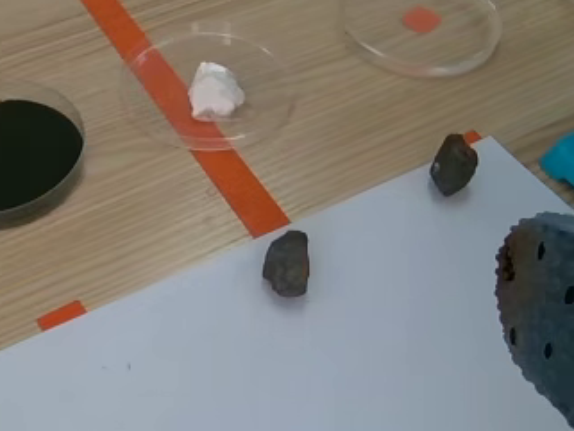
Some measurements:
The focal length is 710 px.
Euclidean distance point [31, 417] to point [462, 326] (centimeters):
17.9
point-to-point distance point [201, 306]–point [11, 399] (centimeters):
8.5
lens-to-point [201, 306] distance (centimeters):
29.4
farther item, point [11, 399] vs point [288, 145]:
point [288, 145]
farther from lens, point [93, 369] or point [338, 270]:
point [338, 270]
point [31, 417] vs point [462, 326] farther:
point [462, 326]
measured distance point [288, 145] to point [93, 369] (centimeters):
15.0
